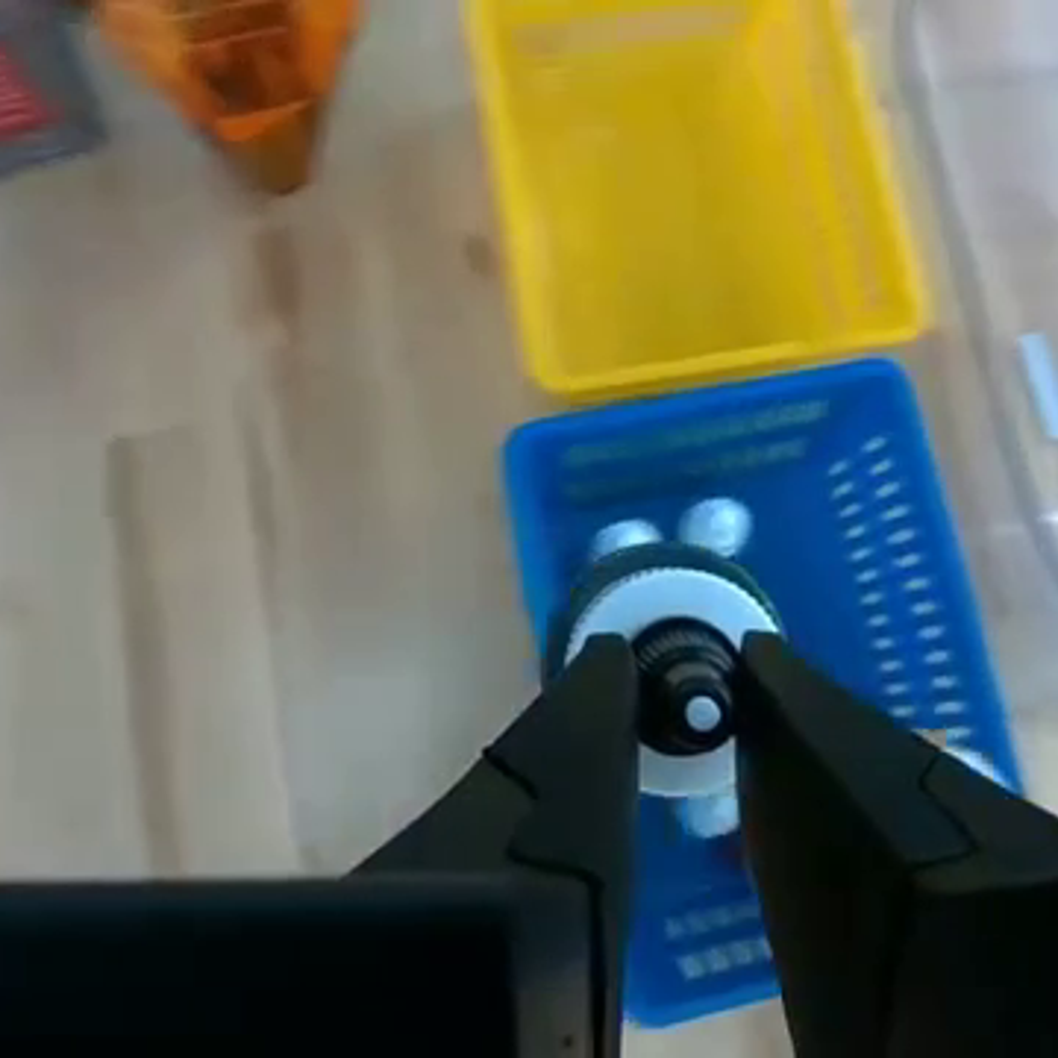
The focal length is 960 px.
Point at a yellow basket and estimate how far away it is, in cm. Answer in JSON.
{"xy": [712, 251], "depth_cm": 32.8}
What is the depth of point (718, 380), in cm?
26.9
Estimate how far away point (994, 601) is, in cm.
31.1
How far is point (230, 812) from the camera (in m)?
0.281
